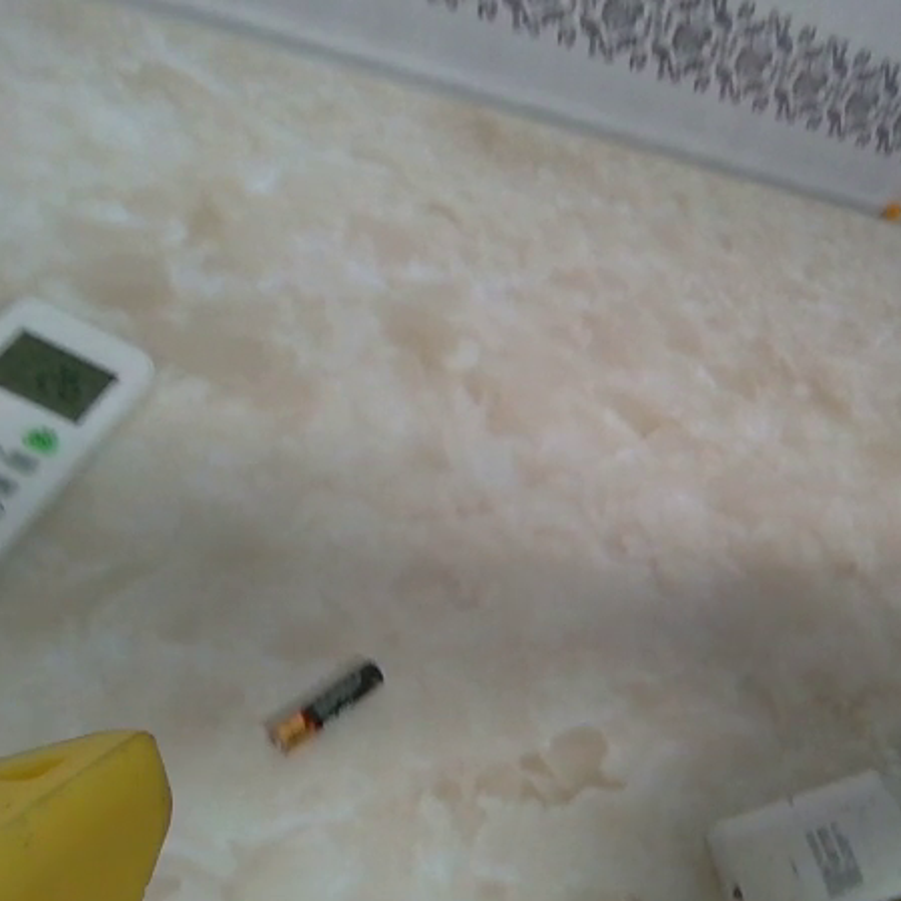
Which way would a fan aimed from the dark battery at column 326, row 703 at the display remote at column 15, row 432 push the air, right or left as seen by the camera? left
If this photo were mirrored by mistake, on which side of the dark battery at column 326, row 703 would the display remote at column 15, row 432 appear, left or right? right
